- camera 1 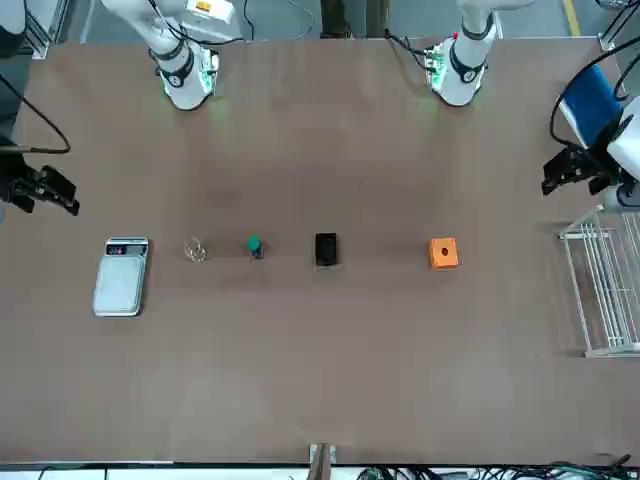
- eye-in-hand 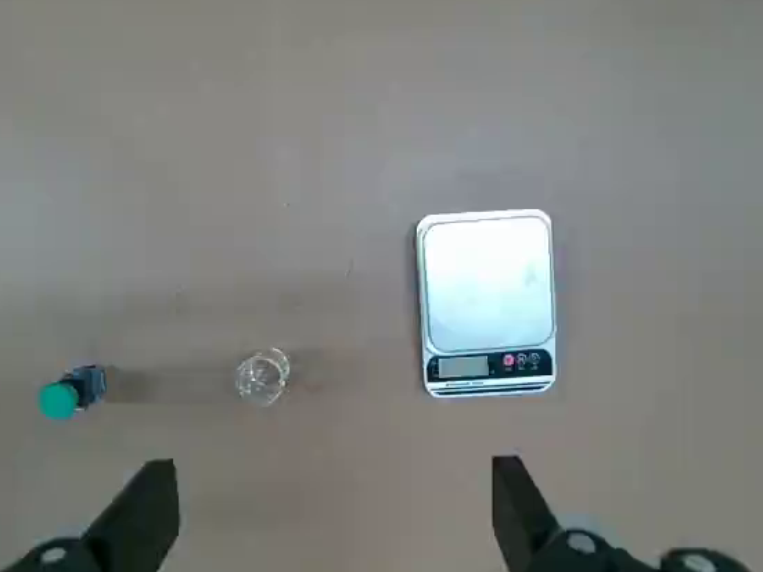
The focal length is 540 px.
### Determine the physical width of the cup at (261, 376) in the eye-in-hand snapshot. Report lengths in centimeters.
about 5.8cm

